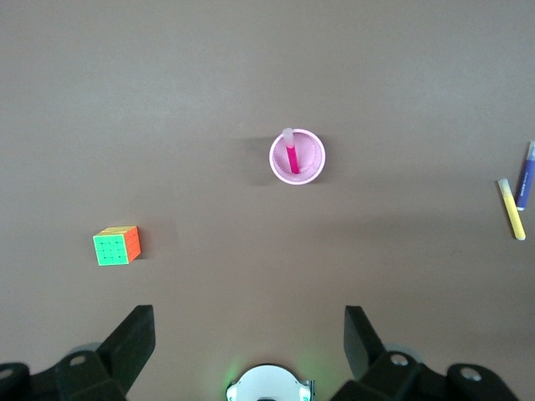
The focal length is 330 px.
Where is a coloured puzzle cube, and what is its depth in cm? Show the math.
Location: (118, 246)
Edges: (115, 227), (119, 264)
Size in pixels = sqrt((119 - 115)^2 + (264 - 227)^2) = 37 px
Physical size ≈ 7.1 cm
Distance from the camera = focal length * physical size / size in pixels = 330 * 7.1 / 37 = 63.3 cm
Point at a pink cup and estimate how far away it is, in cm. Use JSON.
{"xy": [309, 146], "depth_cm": 59.2}
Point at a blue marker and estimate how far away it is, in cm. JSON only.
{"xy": [522, 204], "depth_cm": 61.6}
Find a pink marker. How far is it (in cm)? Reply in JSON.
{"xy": [287, 133], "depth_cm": 50.5}
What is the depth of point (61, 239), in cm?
67.1
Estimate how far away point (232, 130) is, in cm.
61.3
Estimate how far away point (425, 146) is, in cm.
60.8
